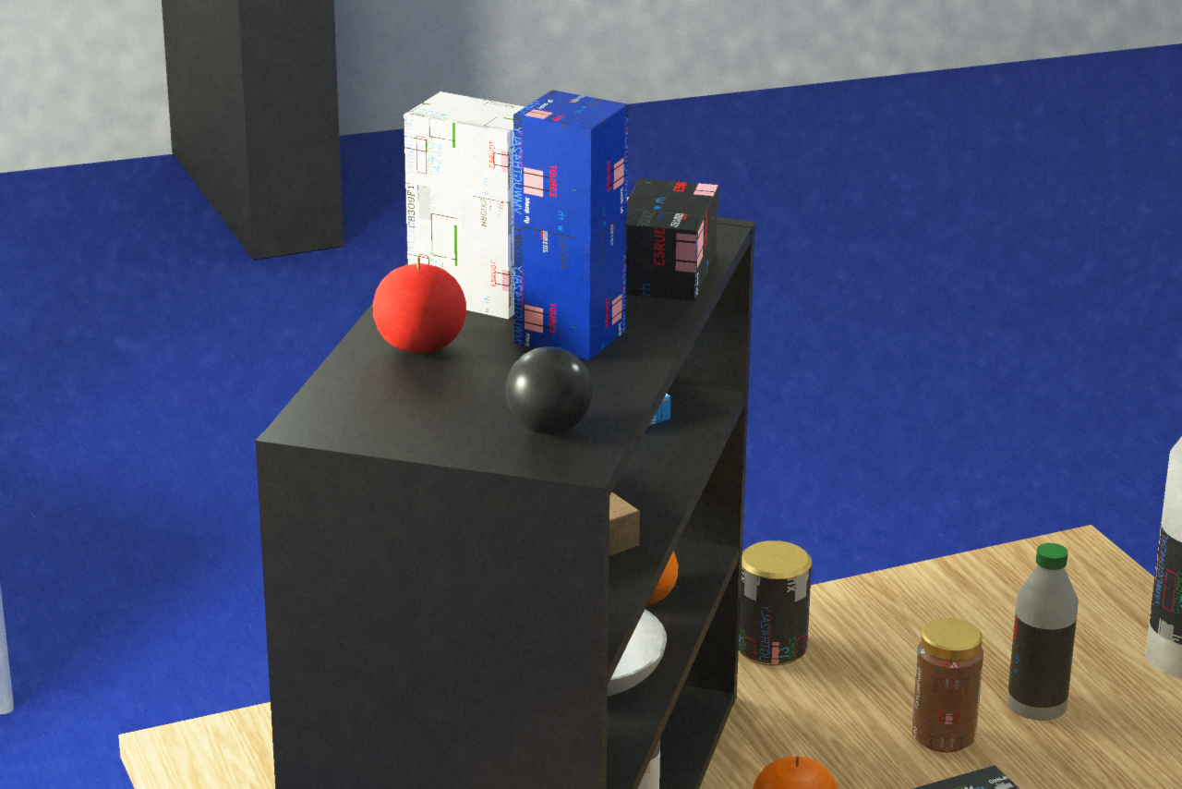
**Question:** What depth does the camera see the box located at (669, 237) at?
A) 7.1 feet
B) 34.0 feet
C) 15.6 feet
D) 3.3 feet
**Answer:** A) 7.1 feet

**Question:** Tell me how far into the scene the point at (782, 547) sits, measured from the camera.
A) 18.2 feet
B) 8.7 feet
**Answer:** B) 8.7 feet

**Question:** Looking at this photo, what's the depth of the can located at (775, 602)?
A) 12.1 feet
B) 17.2 feet
C) 8.5 feet
**Answer:** C) 8.5 feet

**Question:** Which one is deeper in the image, the point at (371, 650) or the jar located at (947, 685)?
A) the jar located at (947, 685)
B) the point at (371, 650)
**Answer:** A) the jar located at (947, 685)

**Question:** Could you check if the point at (60, 395) is closer to the camera than 9 feet?
A) Yes
B) No
**Answer:** B) No

**Question:** Tell me the distance from the camera to the bottle located at (1043, 638).
A) 3.9 feet
B) 1.9 feet
C) 8.3 feet
D) 17.4 feet
**Answer:** C) 8.3 feet

